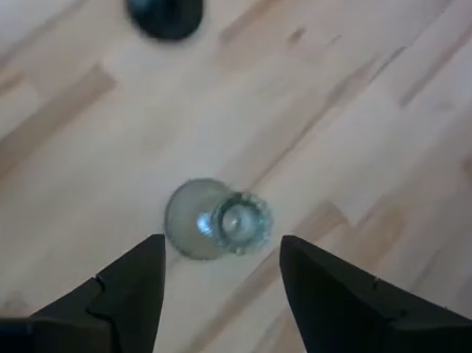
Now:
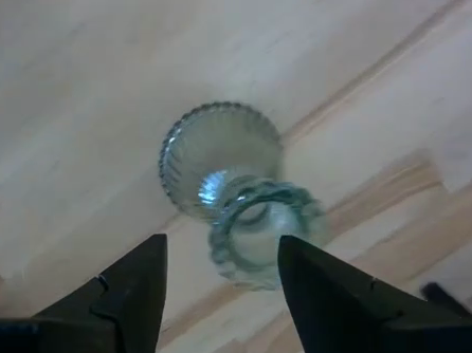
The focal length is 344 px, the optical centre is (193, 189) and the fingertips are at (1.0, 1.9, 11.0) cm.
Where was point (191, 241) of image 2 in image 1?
[190, 275]
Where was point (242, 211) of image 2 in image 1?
[223, 215]
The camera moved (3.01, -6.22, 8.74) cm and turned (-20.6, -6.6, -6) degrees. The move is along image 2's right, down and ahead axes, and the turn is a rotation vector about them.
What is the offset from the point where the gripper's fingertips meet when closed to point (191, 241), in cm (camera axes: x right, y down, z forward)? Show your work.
Same point in image 1: (190, 275)
Lens distortion: small
Corrected for the turn = (190, 275) rotated by (20.6, 6.6, 6) degrees = (227, 151)
Shift in y = 151 - 241 = -90 px
Pixels from centre = 151 - 189 = -38 px
Depth = (focal length * move down - pixels from centre * move ahead) / shift = (344 * (-6.22) - (-38) * 8.74) / (-90) = (-2139.68 - (-332.12)) / (-90) = -1807.56 / (-90) = 20.1 cm
Right of the camera = (x - centre x) * depth / focal length = (191 - 193) * 20.1 / 344 = -0.1 cm
Down from the camera = (y - centre y) * depth / focal length = (241 - 189) * 20.1 / 344 = 3.0 cm
Offset = (right, down, depth) - fingertips = (-0.1, 3.0, 20.1) - (1.0, 1.9, 11.0) = (-1.1, 1.1, 9.1) cm
Between the fingers? no
